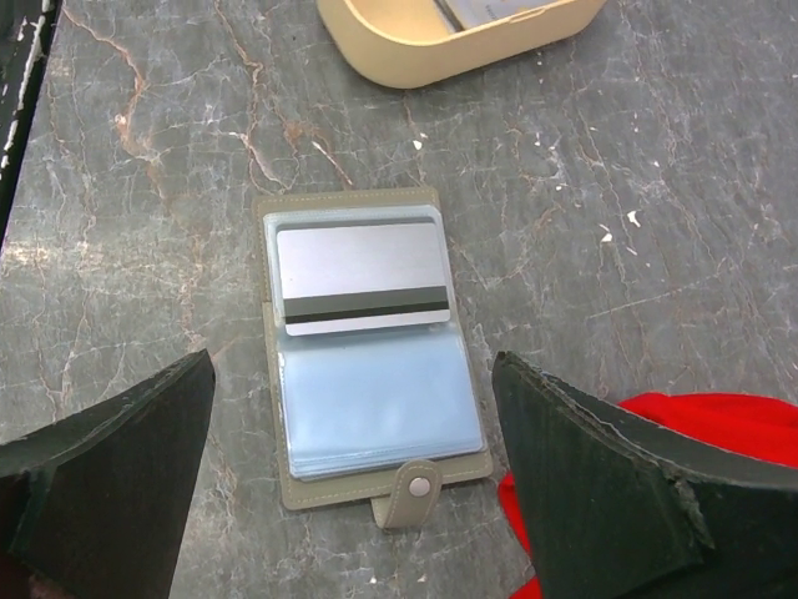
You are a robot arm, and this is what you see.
* **fingertip-to-beige tray at (398, 44) distance (centimeters):** 19.9
